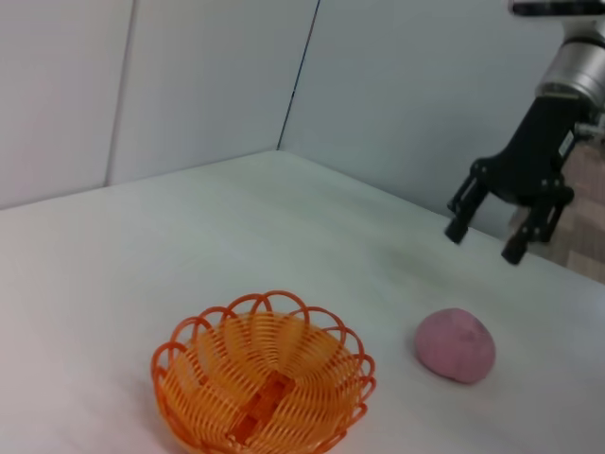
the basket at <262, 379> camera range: 383 millimeters
